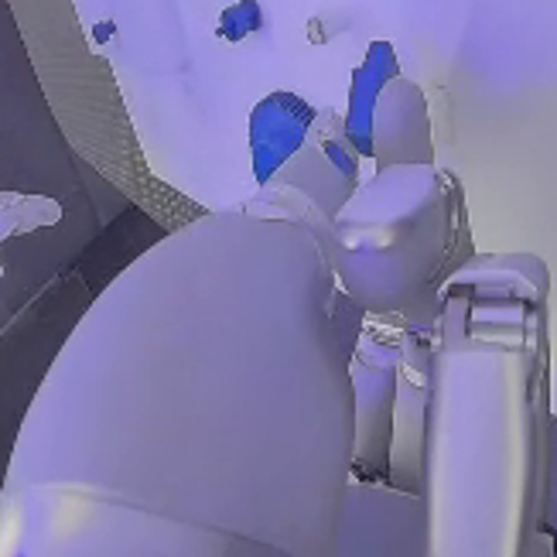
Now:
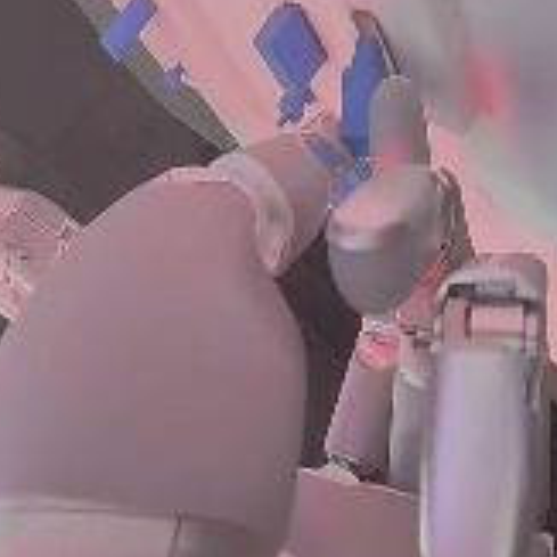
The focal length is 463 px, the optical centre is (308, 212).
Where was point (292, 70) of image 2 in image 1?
out of view
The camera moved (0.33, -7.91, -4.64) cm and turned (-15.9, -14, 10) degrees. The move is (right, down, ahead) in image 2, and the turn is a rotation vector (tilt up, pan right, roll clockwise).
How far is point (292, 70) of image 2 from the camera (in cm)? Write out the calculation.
Match in image 1: out of view, so can't triangulate
Depth by eye ≈ 15.9 cm
